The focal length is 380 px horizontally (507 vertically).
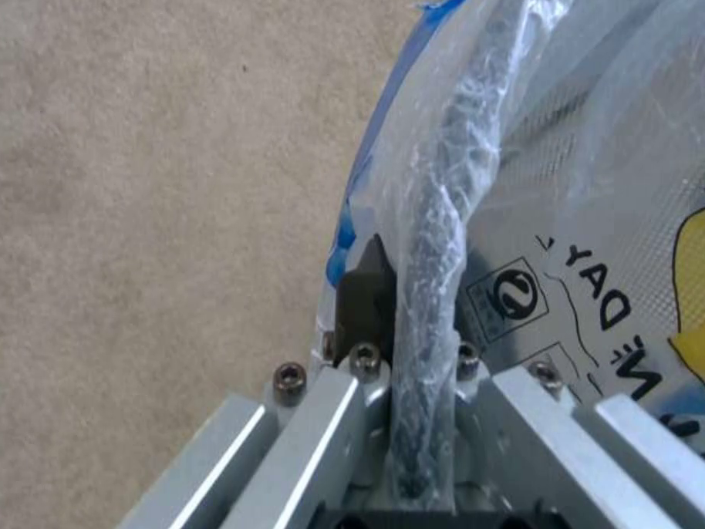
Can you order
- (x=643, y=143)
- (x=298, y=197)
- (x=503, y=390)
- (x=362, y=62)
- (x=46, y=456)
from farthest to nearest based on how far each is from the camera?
(x=362, y=62), (x=298, y=197), (x=46, y=456), (x=643, y=143), (x=503, y=390)

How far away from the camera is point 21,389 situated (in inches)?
12.88

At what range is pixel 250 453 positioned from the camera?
8.1 centimetres

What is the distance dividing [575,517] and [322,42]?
52.2 cm

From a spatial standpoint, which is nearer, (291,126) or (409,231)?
(409,231)

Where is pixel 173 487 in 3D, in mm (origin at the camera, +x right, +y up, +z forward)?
(-33, -31, 69)

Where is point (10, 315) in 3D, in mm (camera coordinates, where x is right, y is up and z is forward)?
(-310, -35, 337)

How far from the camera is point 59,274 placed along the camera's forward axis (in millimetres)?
355

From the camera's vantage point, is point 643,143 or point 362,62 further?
point 362,62

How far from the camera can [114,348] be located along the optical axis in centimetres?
35.6

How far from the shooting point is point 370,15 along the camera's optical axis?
55.4 centimetres

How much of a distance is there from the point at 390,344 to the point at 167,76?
42.9cm

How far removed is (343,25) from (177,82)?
0.769 feet

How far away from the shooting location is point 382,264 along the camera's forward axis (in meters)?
0.125

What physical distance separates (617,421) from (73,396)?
410mm

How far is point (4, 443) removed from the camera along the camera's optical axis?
31.6 centimetres

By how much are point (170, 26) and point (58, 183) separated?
0.186 metres

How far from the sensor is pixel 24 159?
368 millimetres

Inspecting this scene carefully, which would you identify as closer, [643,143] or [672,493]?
[672,493]

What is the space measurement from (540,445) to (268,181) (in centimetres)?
40.4

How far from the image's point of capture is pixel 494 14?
10.3 centimetres

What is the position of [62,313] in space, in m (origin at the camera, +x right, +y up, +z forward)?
(-0.272, -0.035, 0.349)

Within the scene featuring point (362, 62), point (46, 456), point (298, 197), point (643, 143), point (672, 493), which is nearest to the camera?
point (672, 493)
